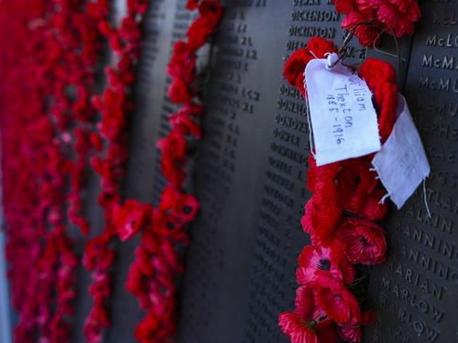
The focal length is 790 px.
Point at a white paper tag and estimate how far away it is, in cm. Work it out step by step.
Position in the image: (401, 158)
Edges: (399, 209), (403, 96)
Apparent span = sqrt((403 - 399)^2 + (209 - 96)^2) = 113 px
Actual span: about 8.0 cm
Depth = focal length * actual span / apparent span = 790 * 8.0 / 113 = 55.9 cm
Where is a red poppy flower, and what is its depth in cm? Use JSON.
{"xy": [387, 6], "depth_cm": 56.8}
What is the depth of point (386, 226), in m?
0.62
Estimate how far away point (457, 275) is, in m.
0.56
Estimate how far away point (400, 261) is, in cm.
59.9
